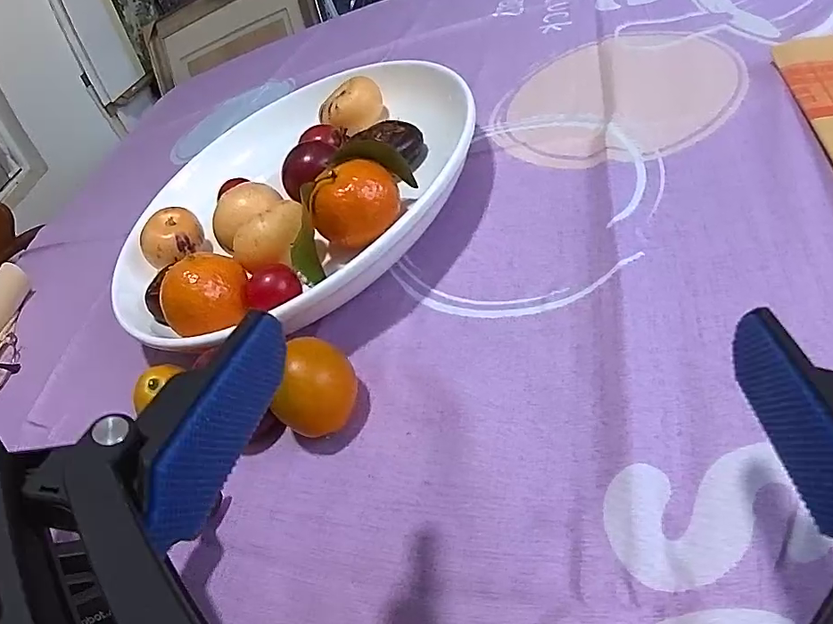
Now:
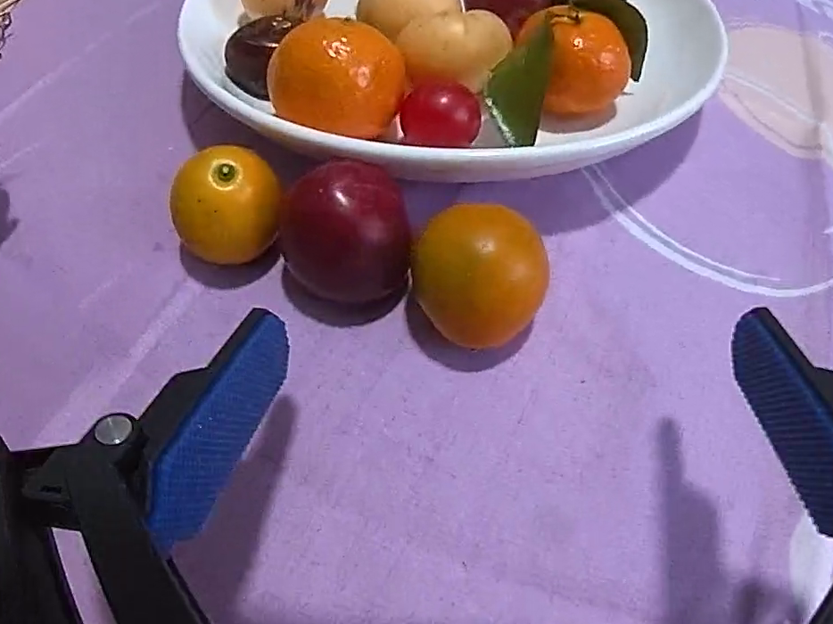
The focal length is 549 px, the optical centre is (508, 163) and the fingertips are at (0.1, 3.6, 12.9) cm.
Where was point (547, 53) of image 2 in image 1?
[314, 216]
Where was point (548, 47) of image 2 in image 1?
[314, 211]
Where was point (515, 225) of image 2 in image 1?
[316, 347]
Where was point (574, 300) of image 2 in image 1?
[397, 379]
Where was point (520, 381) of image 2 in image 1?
[368, 448]
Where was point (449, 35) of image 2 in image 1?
[256, 233]
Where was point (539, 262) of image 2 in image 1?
[342, 366]
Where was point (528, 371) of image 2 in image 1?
[372, 440]
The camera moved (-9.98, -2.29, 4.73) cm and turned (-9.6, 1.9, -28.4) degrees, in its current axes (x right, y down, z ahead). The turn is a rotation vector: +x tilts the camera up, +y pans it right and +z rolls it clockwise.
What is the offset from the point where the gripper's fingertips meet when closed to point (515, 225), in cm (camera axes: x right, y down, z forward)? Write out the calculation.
Match in image 1: (316, 347)
Lens distortion: too large to triangulate
Estimated depth ≈ 14.4 cm
Right of the camera = (x - centre x) × depth / focal length = (515 - 508) × 14.4 / 549 = 0.2 cm
Down from the camera = (y - centre y) × depth / focal length = (225 - 163) × 14.4 / 549 = 1.6 cm
From the fingertips = (right, down, depth) - fingertips = (0.2, 1.6, 14.4) - (0.1, 3.6, 12.9) = (0.1, -2.0, 1.5) cm
Between the fingers? no
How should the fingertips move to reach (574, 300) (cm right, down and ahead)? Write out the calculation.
Match in image 1: (397, 379)
Lens distortion: too large to triangulate
Estimated depth ≈ 16.7 cm
Right of the camera ≈ 2.1 cm
Down from the camera ≈ 4.3 cm
From the fingertips = (right, down, depth) - fingertips = (2.1, 4.3, 16.7) - (0.1, 3.6, 12.9) = (2.0, 0.7, 3.8) cm
Between the fingers? no
